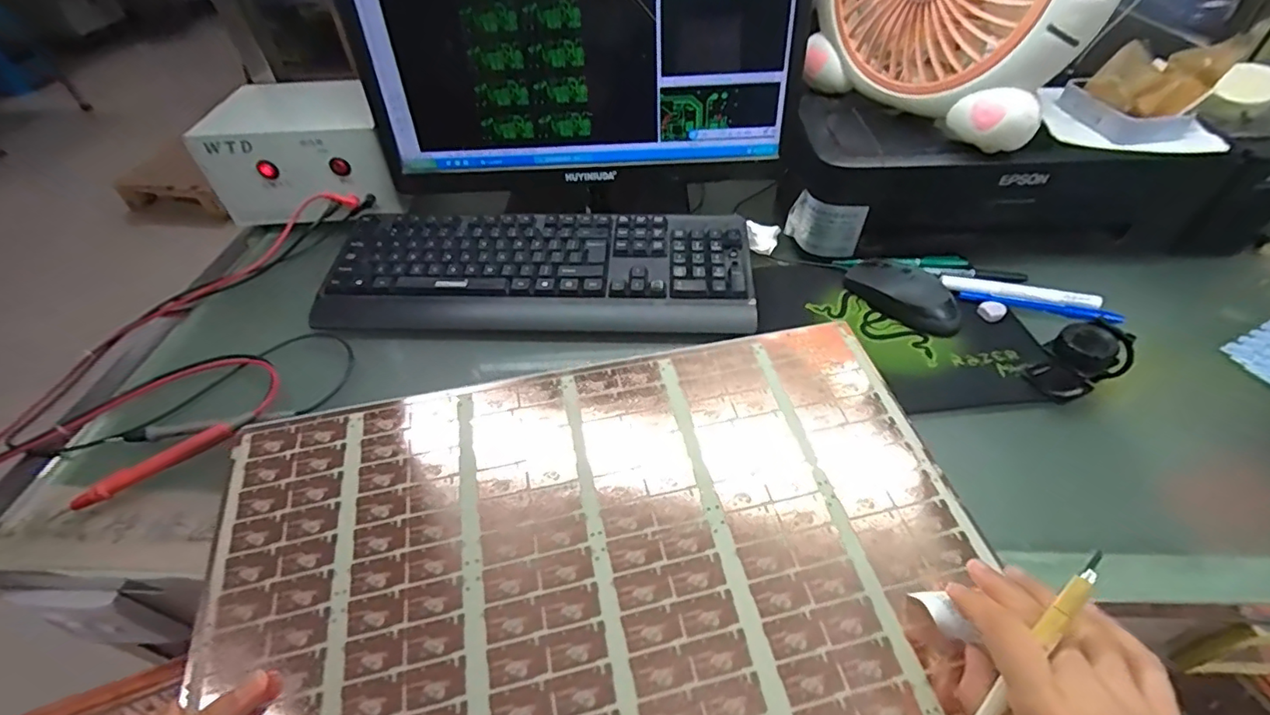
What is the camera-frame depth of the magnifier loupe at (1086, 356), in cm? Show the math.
Edge pixels: (1032, 387), (1131, 333)
Physical size parallel to the image plane ≈ 9.4 cm
Apparent size = √((1131 - 1032)² + (387 - 333)²) = 113 px
Focal length ≈ 530 px
Depth = focal length × physical size / apparent size = 530 × 9.4 / 113 = 44.1 cm
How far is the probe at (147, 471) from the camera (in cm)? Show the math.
Edge pixels: (61, 512), (234, 426)
Physical size parallel to the image plane ≈ 14.8 cm
Apparent size = √((234 - 61)² + (512 - 426)²) = 193 px
Depth = focal length × physical size / apparent size = 530 × 14.8 / 193 = 40.6 cm
